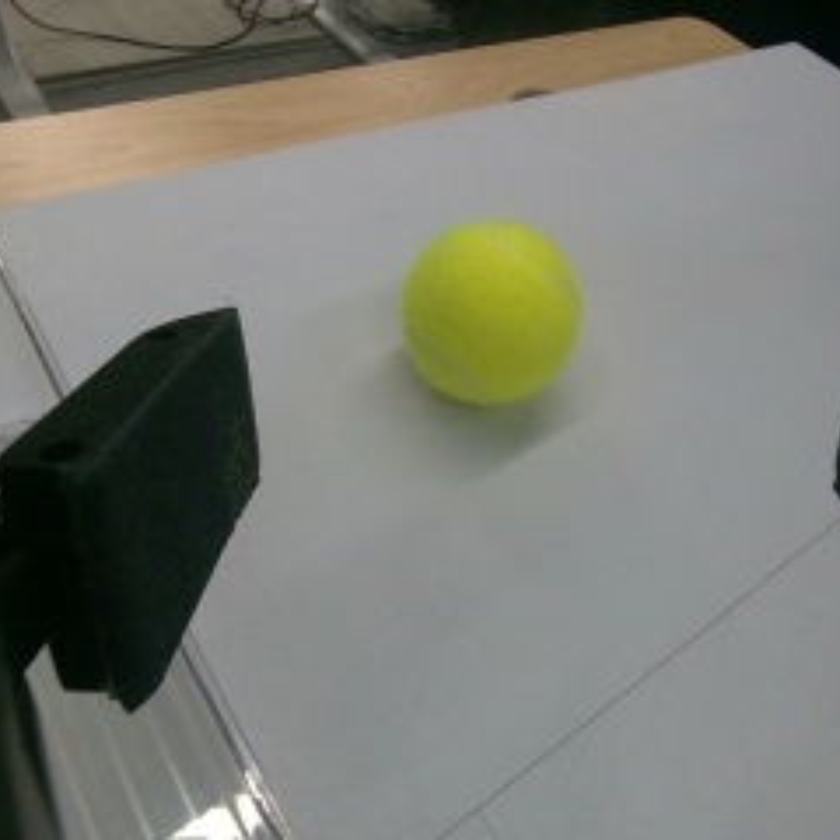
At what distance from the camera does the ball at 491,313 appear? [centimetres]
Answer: I'd say 24.9 cm.
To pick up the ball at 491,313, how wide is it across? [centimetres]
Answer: That'd be about 6.1 cm.
